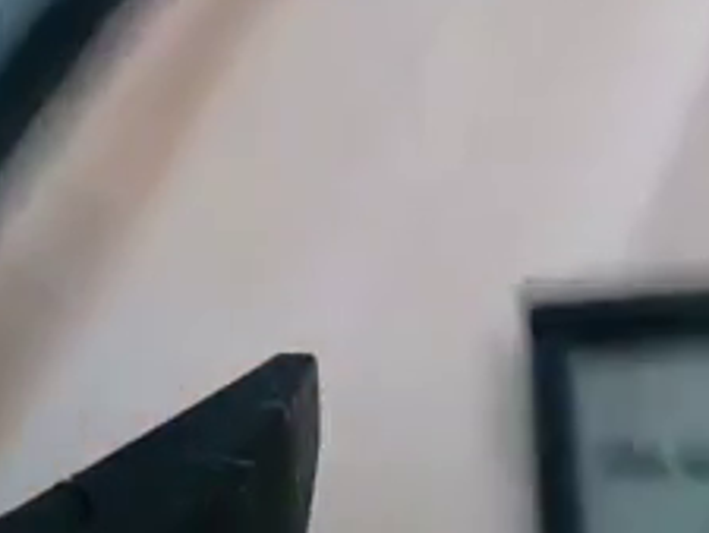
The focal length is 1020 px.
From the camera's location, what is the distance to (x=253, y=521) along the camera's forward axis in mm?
87

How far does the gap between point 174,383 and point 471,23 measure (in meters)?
0.076

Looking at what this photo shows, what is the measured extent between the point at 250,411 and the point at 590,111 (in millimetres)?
90

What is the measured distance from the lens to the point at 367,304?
152 mm

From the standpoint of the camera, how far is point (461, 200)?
0.157 m

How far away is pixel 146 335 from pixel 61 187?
3.2 centimetres

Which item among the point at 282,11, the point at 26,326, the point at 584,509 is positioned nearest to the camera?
the point at 584,509

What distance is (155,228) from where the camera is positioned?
165mm

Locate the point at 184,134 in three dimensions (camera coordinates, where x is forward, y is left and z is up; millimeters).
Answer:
(173, 27, 22)

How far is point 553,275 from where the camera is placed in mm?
148

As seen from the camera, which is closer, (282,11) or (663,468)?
(663,468)

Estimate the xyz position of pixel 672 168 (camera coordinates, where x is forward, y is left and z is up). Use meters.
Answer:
(0.152, -0.049, 0.015)

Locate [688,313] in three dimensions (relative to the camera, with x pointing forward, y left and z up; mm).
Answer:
(127, -43, -6)

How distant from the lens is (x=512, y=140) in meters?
0.160

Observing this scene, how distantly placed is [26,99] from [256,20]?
0.041 metres

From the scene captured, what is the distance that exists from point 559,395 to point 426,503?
0.94 inches

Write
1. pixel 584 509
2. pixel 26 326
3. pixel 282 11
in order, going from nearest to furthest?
pixel 584 509, pixel 26 326, pixel 282 11

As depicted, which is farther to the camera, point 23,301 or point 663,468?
point 23,301

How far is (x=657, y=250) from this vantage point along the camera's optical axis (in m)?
0.147

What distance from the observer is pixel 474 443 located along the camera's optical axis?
0.457ft

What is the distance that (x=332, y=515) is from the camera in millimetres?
139
